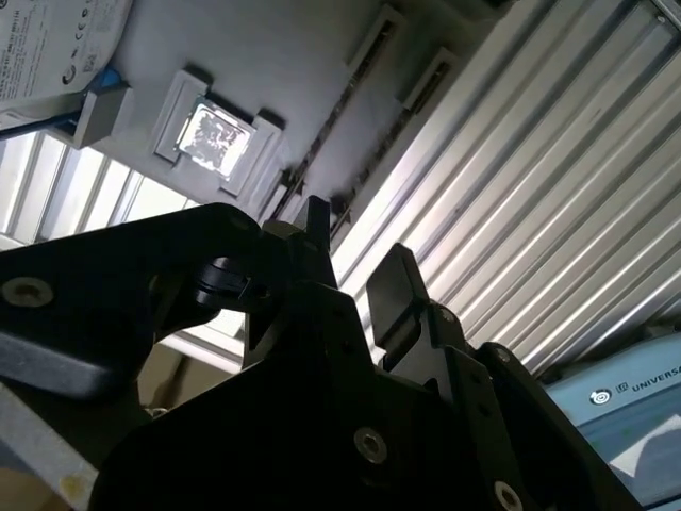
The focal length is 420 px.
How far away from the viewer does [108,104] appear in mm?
228

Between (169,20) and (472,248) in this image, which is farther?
(472,248)

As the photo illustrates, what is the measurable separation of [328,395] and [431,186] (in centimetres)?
23.5

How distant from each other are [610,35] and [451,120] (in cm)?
10.0

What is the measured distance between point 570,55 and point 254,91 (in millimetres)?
189

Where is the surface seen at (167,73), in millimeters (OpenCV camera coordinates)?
(-99, -104, 239)

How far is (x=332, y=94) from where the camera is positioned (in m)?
0.25

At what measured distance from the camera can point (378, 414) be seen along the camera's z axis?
0.07m

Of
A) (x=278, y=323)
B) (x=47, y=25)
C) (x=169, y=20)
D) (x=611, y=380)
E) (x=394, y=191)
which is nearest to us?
(x=278, y=323)

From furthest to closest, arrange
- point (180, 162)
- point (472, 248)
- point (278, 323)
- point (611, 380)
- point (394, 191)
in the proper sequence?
point (611, 380), point (472, 248), point (394, 191), point (180, 162), point (278, 323)

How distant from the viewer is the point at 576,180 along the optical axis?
0.936 ft

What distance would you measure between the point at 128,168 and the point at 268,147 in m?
0.10

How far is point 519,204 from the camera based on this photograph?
29.3cm

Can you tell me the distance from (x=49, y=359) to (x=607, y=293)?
371 millimetres

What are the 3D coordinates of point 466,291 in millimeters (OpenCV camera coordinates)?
(98, 28, 326)

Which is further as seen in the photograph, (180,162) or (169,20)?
(180,162)

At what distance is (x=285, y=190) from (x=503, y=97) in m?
0.15

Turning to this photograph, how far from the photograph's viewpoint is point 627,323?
1.135 ft

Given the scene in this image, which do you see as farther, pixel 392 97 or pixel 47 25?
pixel 392 97

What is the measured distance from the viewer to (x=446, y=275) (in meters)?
0.32

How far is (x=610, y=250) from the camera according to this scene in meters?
0.31

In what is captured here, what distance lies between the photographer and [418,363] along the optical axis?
0.348 feet

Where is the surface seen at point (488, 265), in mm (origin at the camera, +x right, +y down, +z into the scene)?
(112, 8, 315)
